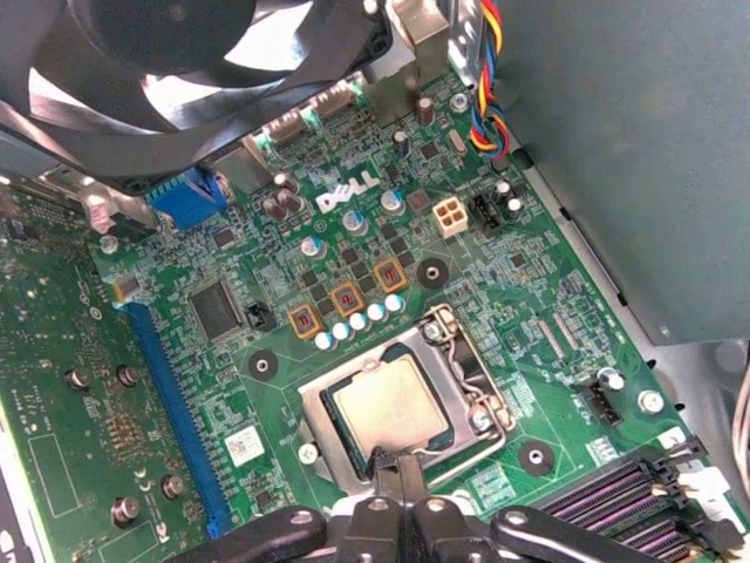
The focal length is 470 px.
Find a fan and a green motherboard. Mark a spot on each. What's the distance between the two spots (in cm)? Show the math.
Fan: pixel (200, 60), depth ~ 11.1 cm
Green motherboard: pixel (353, 251), depth ~ 18.4 cm
Offset in the image plane ~ 5.3 cm
Depth offset = 18.4 - 11.1 = 7.3 cm
Distance = sqrt(offset in the image plane**2 + depth offset**2) = sqrt(5.3**2 + 7.3**2) = 9.0 cm
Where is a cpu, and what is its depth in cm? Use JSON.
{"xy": [389, 406], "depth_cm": 16.7}
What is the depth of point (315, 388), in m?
0.175
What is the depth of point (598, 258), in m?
0.179
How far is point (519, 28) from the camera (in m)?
0.145
